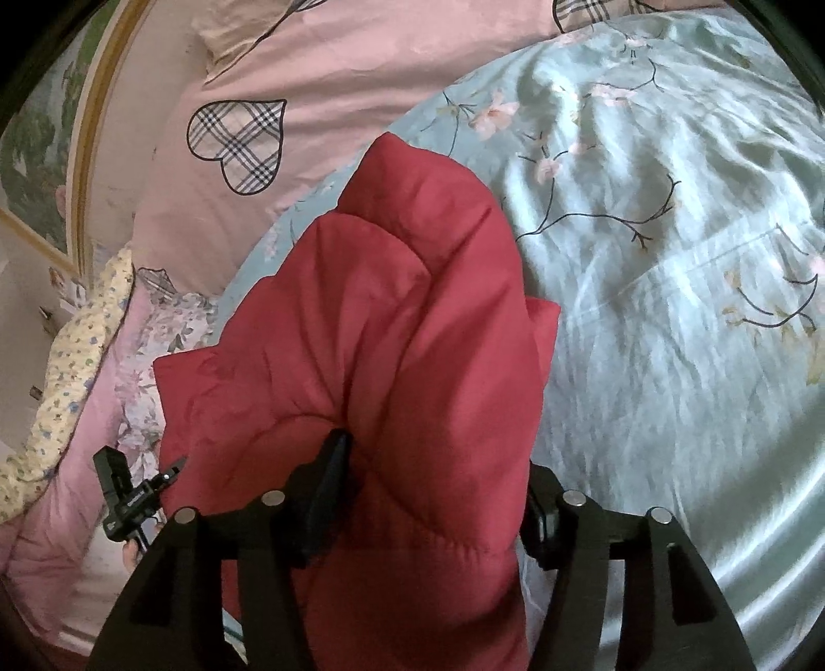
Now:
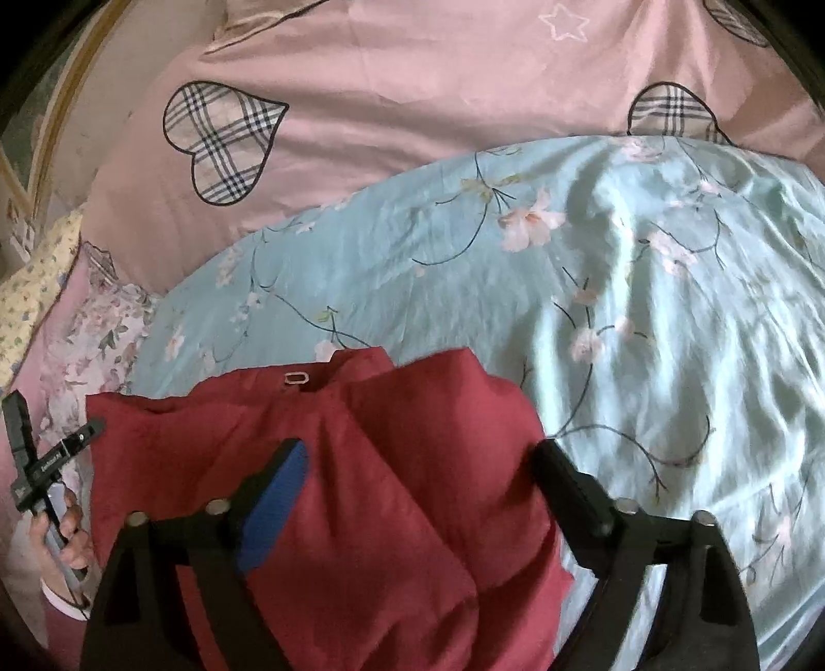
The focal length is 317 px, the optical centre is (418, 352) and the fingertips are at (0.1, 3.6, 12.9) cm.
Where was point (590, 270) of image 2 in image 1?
[542, 125]
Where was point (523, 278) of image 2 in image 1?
[494, 151]
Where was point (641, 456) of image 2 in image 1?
[617, 223]
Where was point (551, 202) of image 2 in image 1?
[505, 97]
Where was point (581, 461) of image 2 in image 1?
[562, 244]
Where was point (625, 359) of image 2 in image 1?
[582, 166]
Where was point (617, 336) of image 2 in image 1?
[572, 155]
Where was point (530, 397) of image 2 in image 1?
[507, 215]
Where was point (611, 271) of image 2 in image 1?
[556, 117]
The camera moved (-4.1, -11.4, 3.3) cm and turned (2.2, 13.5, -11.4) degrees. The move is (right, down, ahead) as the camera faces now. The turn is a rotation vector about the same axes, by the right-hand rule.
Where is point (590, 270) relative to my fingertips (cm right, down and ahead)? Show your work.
In image 1: (542, 125)
Lens distortion: too large to triangulate
Estimated depth ≈ 22.5 cm
Right of the camera ≈ 14.0 cm
Down from the camera ≈ -6.7 cm
Offset = (right, down, depth) - fingertips = (14.0, -6.7, 22.5) - (0.1, 3.6, 12.9) = (13.9, -10.3, 9.6) cm
Between the fingers? no
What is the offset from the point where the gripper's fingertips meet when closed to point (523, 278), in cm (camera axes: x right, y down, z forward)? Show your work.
In image 1: (494, 151)
Lens distortion: too large to triangulate
Estimated depth ≈ 25.3 cm
Right of the camera ≈ 8.9 cm
Down from the camera ≈ -6.3 cm
Offset = (right, down, depth) - fingertips = (8.9, -6.3, 25.3) - (0.1, 3.6, 12.9) = (8.8, -9.9, 12.4) cm
Between the fingers? no
